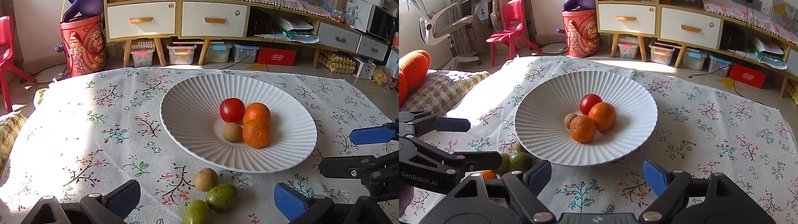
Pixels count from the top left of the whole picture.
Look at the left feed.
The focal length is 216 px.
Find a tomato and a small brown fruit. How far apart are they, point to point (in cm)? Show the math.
Tomato: pixel (232, 109), depth ≈ 29.6 cm
Small brown fruit: pixel (232, 132), depth ≈ 27.2 cm
Offset in the image plane ≈ 3.1 cm
Depth offset = 29.6 - 27.2 = 2.4 cm
Distance = sqrt(offset in the image plane^2 + depth offset^2) = sqrt(3.1^2 + 2.4^2) = 3.9 cm
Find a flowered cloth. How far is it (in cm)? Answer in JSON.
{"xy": [99, 121], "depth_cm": 29.3}
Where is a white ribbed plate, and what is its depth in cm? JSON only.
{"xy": [185, 121], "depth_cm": 27.3}
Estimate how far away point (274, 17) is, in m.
1.195
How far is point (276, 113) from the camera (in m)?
0.317
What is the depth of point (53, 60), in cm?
115.5
